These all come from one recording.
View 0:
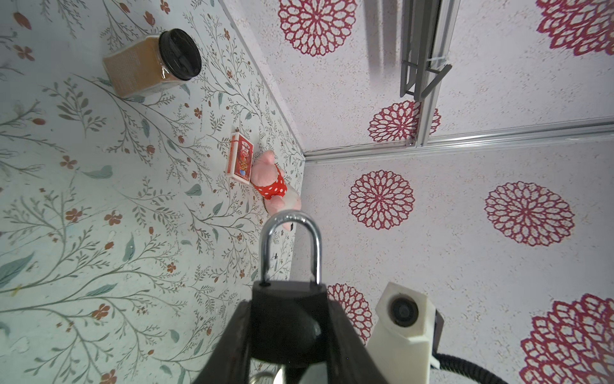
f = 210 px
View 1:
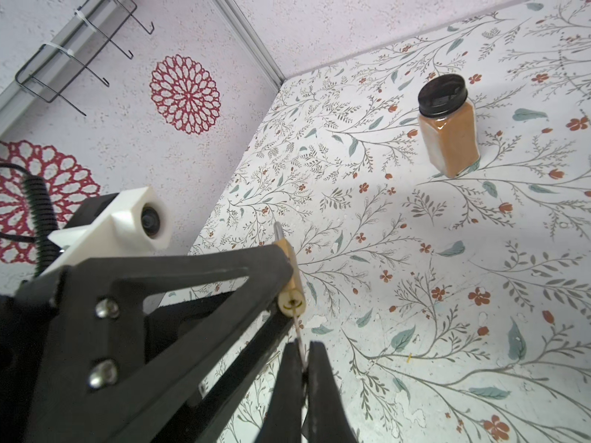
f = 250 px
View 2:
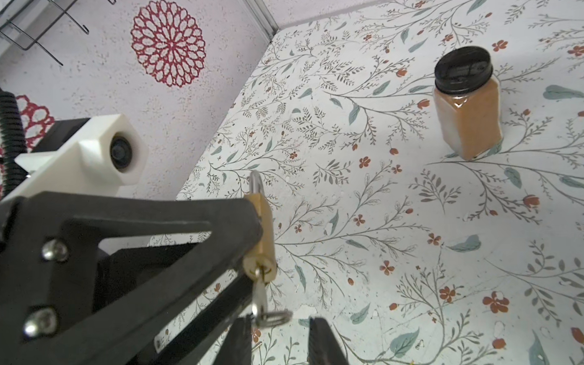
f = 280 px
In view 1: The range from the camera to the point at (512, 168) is 26.2 centimeters.
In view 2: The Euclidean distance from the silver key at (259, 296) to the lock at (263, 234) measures 2.3 centimeters.
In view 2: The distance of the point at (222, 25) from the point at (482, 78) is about 64.3 centimeters.
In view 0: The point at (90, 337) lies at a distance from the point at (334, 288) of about 59.2 centimeters.
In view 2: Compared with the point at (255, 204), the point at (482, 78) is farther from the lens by 13.3 centimeters.
